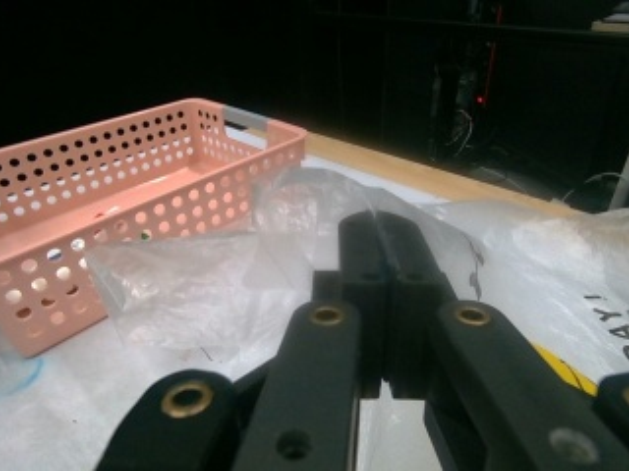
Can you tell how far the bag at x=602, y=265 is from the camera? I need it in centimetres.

28.6

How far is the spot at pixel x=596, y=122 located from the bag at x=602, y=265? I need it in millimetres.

1676

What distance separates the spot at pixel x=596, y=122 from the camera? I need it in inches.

63.5

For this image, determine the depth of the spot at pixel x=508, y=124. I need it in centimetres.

197.5

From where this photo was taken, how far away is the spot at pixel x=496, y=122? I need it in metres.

2.025

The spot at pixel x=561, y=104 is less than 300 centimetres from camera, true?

yep

